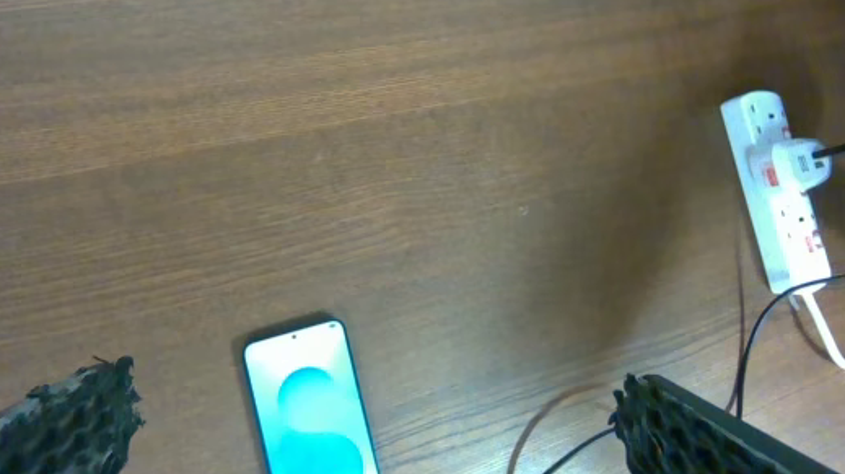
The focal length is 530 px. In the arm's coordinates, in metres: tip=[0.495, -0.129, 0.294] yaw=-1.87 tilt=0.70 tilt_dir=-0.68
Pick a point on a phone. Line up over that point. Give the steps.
Phone: at (318, 448)
Going straight down, the gripper lands at: (258, 332)
Offset right in the image ≈ 0.043 m
Offset up in the image ≈ -0.080 m
Image right, in the arm's axes = (cos(yaw), sin(yaw)) = (cos(-1.87), sin(-1.87)) = (-0.295, -0.956)
Image up, in the arm's axes = (-sin(yaw), cos(yaw)) = (0.956, -0.295)
Move = offset right × image right + offset up × image up = 0.043 × (-0.295, -0.956) + (-0.080) × (0.956, -0.295) = (-0.089, -0.018) m
New position = tip + move = (0.495, -0.129) + (-0.089, -0.018) = (0.406, -0.147) m
Length of the move = √((-0.089)² + (-0.018)²) = 0.091 m
Lined up already (within 0.02 m)? 0.091 ≥ 0.02, so no
